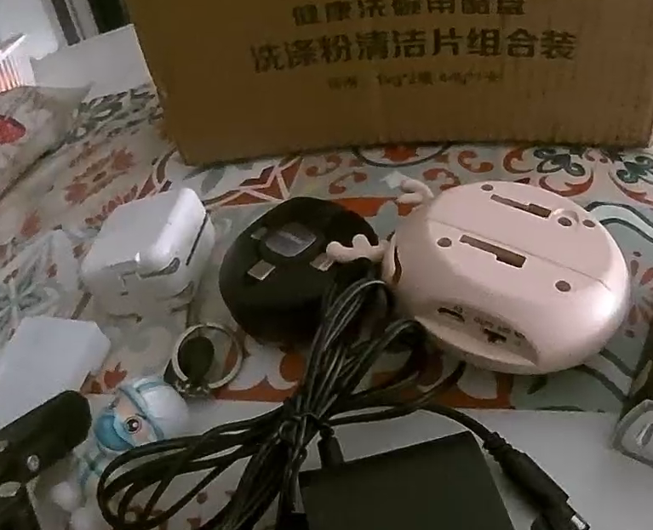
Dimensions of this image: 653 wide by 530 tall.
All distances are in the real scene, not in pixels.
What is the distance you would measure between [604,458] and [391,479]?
64 millimetres

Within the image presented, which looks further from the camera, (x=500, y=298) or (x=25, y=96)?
(x=25, y=96)

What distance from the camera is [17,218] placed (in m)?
0.305

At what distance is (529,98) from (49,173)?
1.018 feet

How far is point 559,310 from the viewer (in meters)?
0.121

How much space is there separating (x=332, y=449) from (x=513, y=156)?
0.541 ft

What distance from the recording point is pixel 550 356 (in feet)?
0.391

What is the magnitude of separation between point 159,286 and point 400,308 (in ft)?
0.304

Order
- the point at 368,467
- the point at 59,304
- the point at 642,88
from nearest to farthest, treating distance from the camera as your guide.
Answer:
the point at 368,467, the point at 642,88, the point at 59,304

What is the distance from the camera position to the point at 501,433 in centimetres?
13.3

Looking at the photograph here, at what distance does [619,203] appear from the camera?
19.4 centimetres

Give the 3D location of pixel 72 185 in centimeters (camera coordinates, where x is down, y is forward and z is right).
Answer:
(-5.9, 31.0, -16.3)

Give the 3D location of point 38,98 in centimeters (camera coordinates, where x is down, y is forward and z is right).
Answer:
(-14.1, 35.2, -22.5)

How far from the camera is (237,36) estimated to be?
0.211 metres

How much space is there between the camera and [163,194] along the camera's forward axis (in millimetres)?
206

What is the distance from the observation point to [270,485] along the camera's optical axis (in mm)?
118

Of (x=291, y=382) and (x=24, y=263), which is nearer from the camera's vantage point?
(x=291, y=382)

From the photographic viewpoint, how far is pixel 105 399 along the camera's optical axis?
0.175 meters

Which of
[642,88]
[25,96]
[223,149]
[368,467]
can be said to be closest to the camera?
[368,467]

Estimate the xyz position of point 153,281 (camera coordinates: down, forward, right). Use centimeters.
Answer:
(0.3, 18.5, -6.3)

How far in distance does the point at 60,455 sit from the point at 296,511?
0.265 ft

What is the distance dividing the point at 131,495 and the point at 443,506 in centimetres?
8.2

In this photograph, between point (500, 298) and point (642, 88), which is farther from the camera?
point (642, 88)
